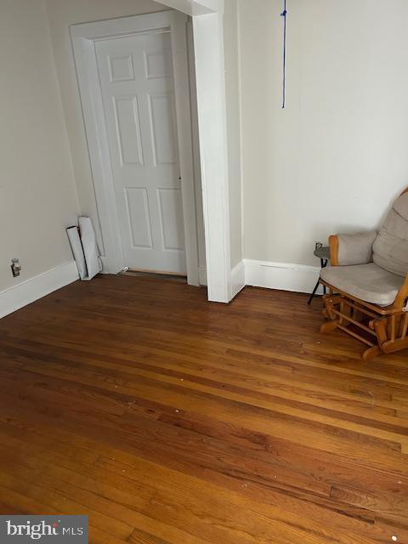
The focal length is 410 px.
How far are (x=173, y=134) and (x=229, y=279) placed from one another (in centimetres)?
136

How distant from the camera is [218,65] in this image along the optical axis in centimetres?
271

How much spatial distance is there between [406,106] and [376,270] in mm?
1097

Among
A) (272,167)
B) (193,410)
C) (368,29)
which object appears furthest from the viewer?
(272,167)

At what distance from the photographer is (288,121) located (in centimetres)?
306

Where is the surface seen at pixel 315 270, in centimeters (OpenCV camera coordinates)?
(90, -1, 330)

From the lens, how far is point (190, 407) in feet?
7.04

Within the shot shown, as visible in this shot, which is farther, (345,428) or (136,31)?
(136,31)

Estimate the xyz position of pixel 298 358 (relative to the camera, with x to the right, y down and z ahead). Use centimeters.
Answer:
(58, 53, 253)

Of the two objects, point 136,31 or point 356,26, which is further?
point 136,31

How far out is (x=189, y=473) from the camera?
68.9 inches

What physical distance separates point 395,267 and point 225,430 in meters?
1.54

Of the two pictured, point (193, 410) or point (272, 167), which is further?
point (272, 167)

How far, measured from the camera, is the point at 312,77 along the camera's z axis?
2.89 m

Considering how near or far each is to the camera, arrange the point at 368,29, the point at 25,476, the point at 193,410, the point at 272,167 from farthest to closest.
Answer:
the point at 272,167
the point at 368,29
the point at 193,410
the point at 25,476

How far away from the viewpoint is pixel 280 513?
155 centimetres

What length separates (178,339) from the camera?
2809mm

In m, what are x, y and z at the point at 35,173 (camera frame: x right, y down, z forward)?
(-1.46, -0.85, 3.56)

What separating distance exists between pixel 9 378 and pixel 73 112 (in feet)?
8.01

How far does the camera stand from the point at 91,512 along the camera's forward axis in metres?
1.60

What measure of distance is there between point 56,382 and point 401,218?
2.42m

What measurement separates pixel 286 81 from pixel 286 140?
413mm

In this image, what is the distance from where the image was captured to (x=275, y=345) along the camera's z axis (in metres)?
2.67
